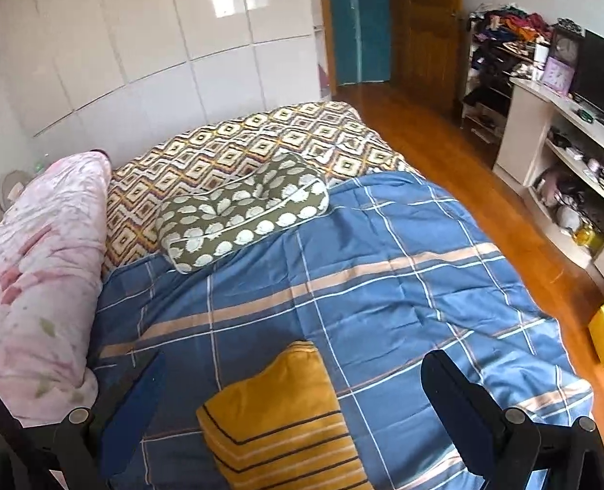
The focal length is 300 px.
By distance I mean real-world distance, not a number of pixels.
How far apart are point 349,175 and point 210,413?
74.2 cm

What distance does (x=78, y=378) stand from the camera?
422mm

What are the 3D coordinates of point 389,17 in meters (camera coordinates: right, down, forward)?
(0.964, -2.529, 2.474)

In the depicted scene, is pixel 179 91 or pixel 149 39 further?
pixel 179 91

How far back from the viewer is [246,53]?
1709 millimetres

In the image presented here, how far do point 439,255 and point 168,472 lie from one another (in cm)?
72.1

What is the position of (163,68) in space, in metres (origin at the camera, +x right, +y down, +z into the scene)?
(-0.899, -1.186, 1.564)

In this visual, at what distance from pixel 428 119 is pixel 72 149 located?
2.865 metres

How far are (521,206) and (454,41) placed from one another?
1.511 m

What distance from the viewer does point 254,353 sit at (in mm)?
544

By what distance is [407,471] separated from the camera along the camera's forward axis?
0.354 m

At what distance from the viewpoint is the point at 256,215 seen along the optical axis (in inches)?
27.20

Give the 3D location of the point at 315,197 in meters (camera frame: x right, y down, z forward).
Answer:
(0.032, -0.114, 0.712)

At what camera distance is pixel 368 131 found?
1081 millimetres

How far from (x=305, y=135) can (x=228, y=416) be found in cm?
97.3

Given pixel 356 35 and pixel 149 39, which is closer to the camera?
pixel 149 39

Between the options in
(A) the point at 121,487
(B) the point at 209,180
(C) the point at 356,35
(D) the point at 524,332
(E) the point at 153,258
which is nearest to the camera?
(A) the point at 121,487

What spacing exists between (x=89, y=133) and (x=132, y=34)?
757mm

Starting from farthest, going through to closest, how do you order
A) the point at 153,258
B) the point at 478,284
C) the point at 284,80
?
the point at 284,80, the point at 153,258, the point at 478,284

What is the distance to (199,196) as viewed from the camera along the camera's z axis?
76.4 centimetres

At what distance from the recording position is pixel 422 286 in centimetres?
58.1

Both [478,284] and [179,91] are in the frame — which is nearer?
[478,284]

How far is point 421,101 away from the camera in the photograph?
8.453 feet
